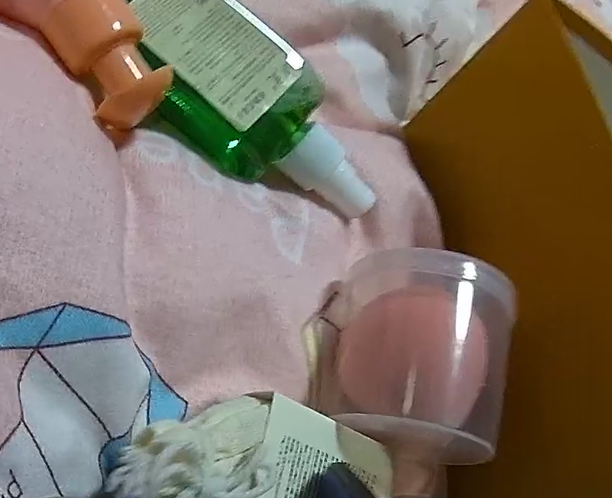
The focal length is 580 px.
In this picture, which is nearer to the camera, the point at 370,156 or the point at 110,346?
the point at 110,346

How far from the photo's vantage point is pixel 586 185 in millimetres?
198

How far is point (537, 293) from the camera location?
209 millimetres

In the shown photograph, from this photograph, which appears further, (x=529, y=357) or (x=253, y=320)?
(x=529, y=357)

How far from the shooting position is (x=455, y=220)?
10.38 inches

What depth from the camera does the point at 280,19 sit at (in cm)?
23.4

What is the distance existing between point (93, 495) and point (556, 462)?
15.3 cm

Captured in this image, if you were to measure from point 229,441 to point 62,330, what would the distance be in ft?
0.16

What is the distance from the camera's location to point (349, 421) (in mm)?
174

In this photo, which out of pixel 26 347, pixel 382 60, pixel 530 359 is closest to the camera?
pixel 26 347

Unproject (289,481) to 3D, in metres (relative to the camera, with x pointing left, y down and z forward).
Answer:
(0.003, 0.059, 0.139)

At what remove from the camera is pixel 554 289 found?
0.664 ft

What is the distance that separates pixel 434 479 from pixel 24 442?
15.3 centimetres

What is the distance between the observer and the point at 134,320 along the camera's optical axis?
0.15 meters

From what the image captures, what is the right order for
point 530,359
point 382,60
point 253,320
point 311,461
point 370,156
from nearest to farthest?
point 311,461 → point 253,320 → point 530,359 → point 370,156 → point 382,60

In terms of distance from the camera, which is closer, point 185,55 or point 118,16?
point 118,16

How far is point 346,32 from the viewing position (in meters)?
0.26

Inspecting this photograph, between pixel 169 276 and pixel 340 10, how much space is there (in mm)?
156

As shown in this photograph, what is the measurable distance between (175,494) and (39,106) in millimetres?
108

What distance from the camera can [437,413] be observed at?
0.564 feet

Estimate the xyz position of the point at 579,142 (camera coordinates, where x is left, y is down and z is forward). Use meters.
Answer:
(-0.107, -0.044, 0.204)

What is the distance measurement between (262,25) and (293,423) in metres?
0.14

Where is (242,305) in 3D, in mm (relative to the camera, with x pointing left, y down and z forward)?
(20, 18, 179)
